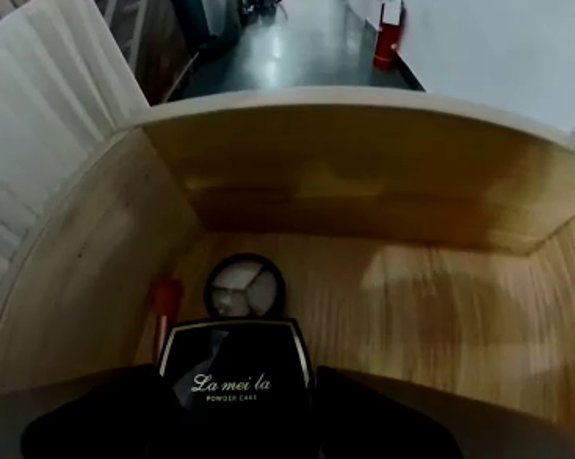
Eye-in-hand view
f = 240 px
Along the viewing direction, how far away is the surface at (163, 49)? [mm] That's 1043 mm.
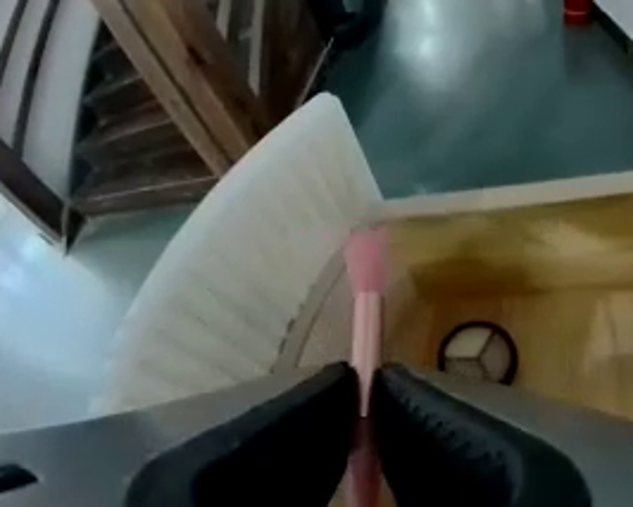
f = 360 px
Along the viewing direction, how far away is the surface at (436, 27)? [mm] That's 1612 mm.
